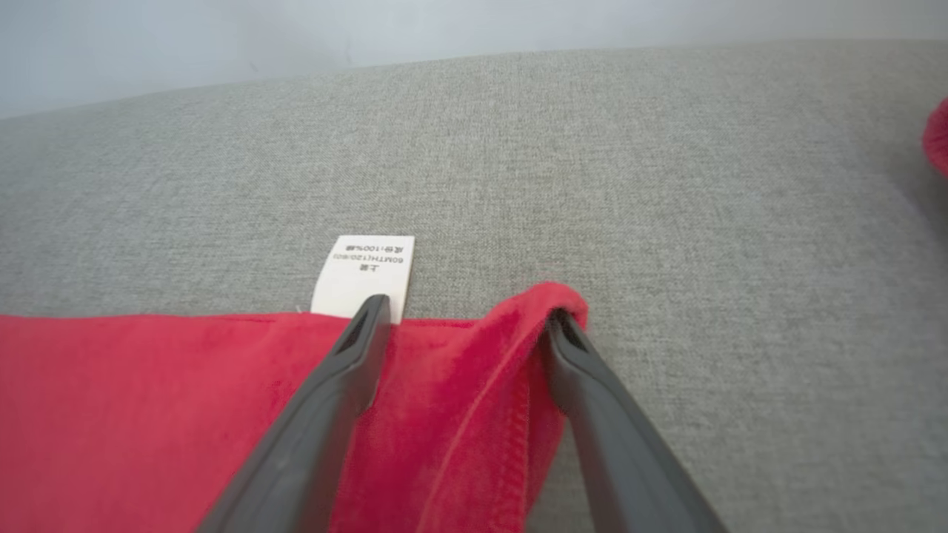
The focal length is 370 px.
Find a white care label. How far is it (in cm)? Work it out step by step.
Location: (363, 275)
Edges: (321, 269), (409, 280)
Size in pixels = sqrt((409 - 321)^2 + (280 - 269)^2) = 89 px
Physical size: about 3.0 cm
Distance from the camera = focal length * physical size / size in pixels = 370 * 3.0 / 89 = 12.5 cm
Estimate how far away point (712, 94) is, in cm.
16.5
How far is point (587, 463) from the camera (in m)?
0.07
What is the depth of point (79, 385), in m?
0.10
